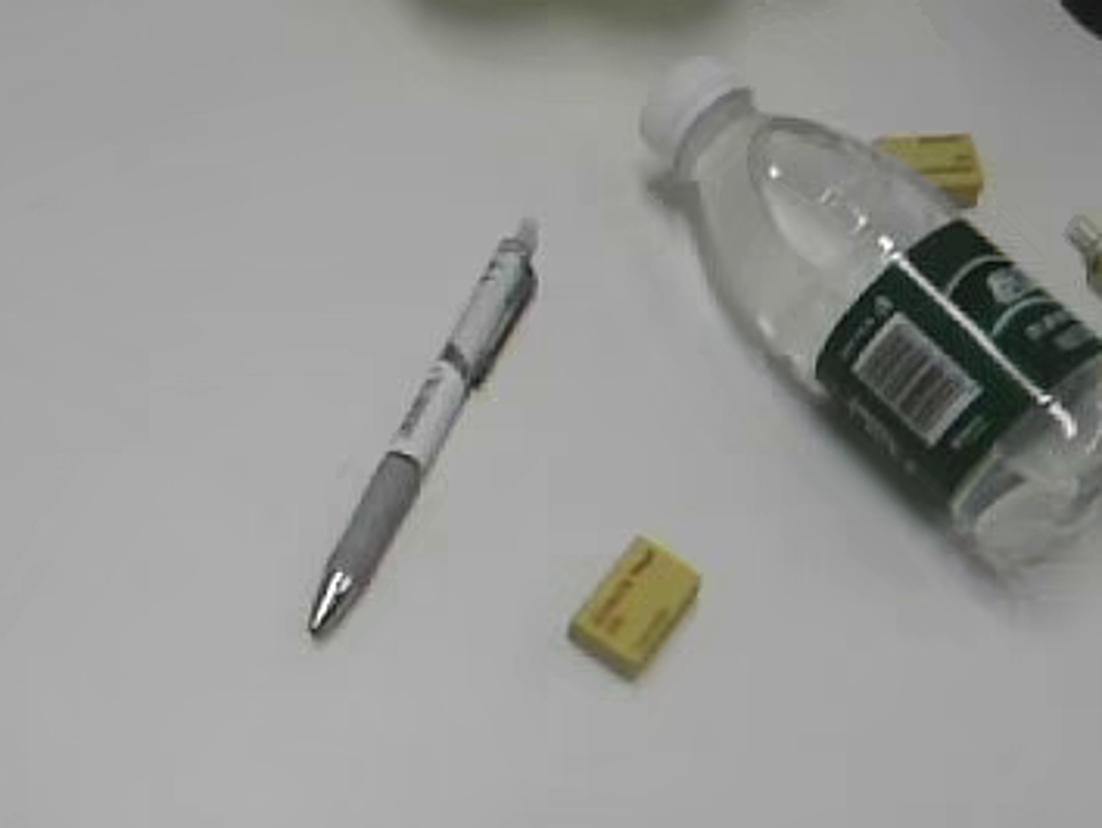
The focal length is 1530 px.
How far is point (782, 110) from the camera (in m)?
0.501
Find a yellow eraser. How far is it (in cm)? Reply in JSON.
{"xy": [649, 589], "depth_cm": 39.7}
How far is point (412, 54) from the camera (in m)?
0.496
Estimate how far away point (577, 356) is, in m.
0.444
